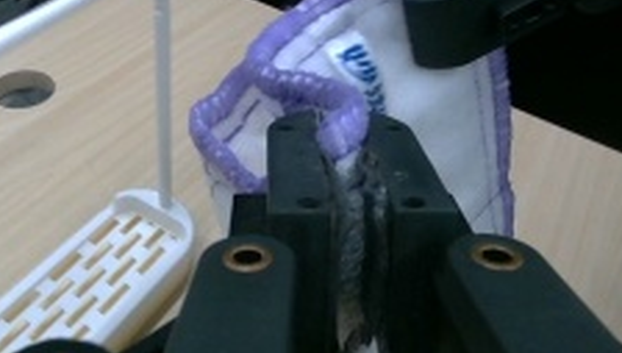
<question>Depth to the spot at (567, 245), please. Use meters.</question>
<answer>about 0.434 m</answer>
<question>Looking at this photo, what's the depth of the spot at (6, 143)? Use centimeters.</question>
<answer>about 41.8 cm</answer>
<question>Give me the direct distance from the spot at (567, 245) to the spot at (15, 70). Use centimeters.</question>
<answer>about 44.2 cm</answer>
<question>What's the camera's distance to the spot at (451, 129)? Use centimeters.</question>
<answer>about 15.9 cm</answer>
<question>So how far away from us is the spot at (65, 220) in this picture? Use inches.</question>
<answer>about 15.0 in</answer>
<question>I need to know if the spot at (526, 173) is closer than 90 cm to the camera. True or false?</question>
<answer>true</answer>
